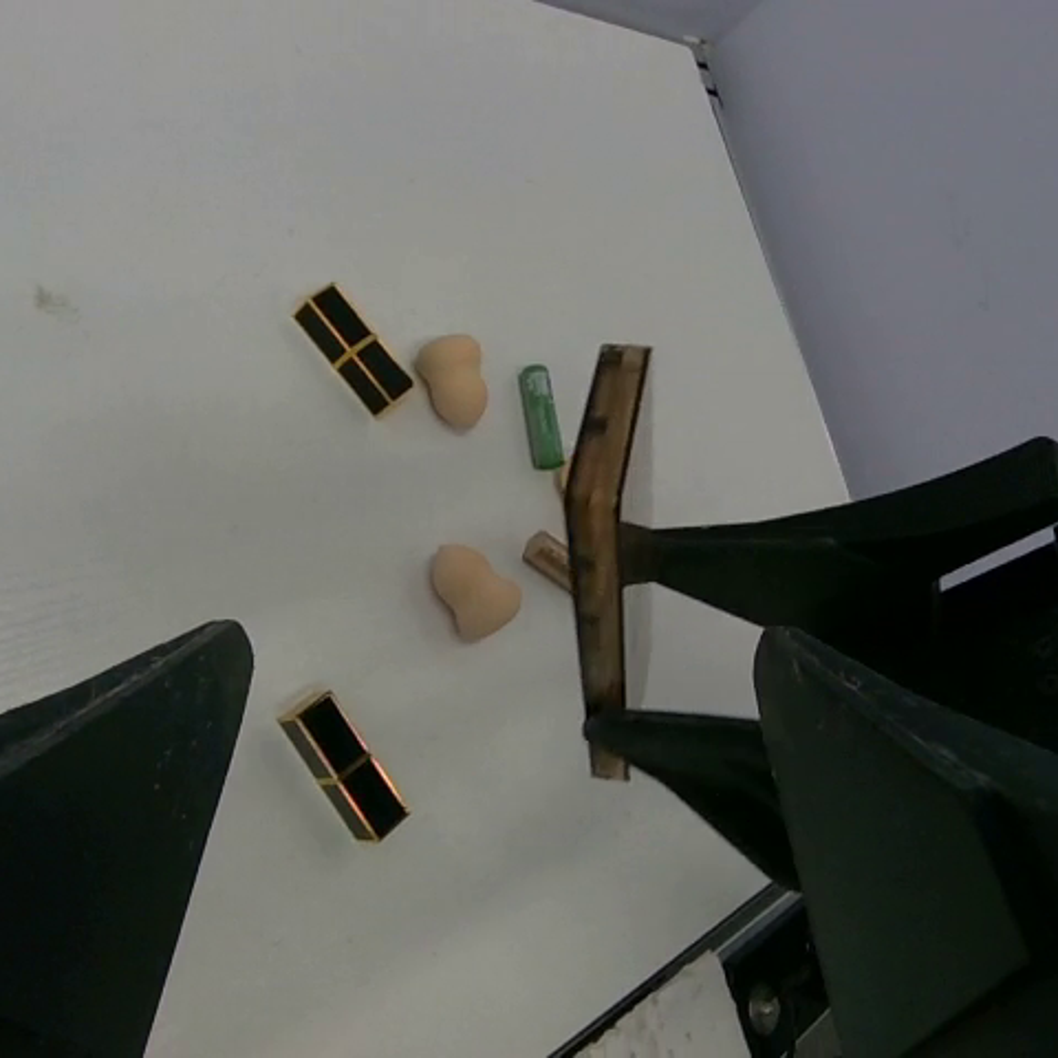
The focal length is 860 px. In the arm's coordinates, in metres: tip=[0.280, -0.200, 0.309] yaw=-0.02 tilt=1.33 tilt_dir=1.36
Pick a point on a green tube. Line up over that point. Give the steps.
Green tube: pixel (541, 415)
Where the gripper would land: (101, 778)
Gap right in the image ≈ 0.215 m
Gap up in the image ≈ 0.239 m
Image right, in the arm's axes = (cos(yaw), sin(yaw)) = (cos(-0.02), sin(-0.02)) = (1.000, -0.020)
Image up, in the arm's axes = (-sin(yaw), cos(yaw)) = (0.020, 1.000)
Move = gap right · image right + gap up · image up = 0.215 · (1.000, -0.020) + 0.239 · (0.020, 1.000) = (0.220, 0.235) m
Goal = tip + move = (0.280, -0.200) + (0.220, 0.235) = (0.500, 0.035) m
Distance to move = √(0.220² + 0.235²) = 0.322 m
Lined up to begin with (within 0.02 m)? 0.322 ≥ 0.02, so no
